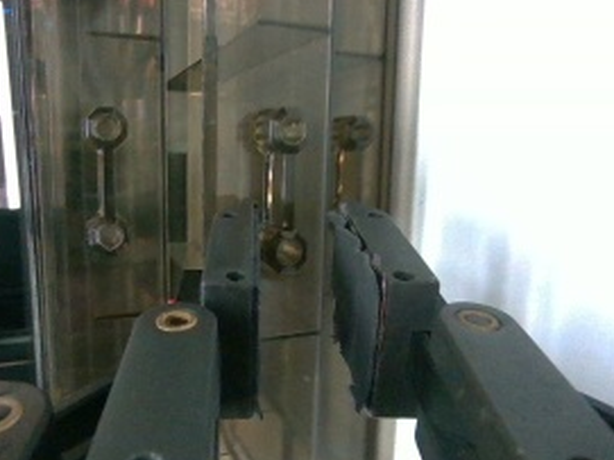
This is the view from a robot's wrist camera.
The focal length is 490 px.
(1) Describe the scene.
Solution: A dark two-fingered gripper is held open in front of a glass-fronted cabinet. Shiny vertical handles and their reflections can be seen on the glass, and a bright white area fills the right side.
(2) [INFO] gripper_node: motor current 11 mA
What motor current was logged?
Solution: 11 mA
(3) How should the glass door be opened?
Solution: Gently, by its handle.
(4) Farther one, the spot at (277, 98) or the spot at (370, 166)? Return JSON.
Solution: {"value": "spot at (370, 166)"}
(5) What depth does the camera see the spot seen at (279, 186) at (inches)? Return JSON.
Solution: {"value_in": 5}
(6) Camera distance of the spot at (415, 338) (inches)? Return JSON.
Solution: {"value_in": 3}
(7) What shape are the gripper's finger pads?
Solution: They are roughly rectangular blocks.
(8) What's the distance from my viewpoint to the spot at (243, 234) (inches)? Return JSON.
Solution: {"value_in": 4}
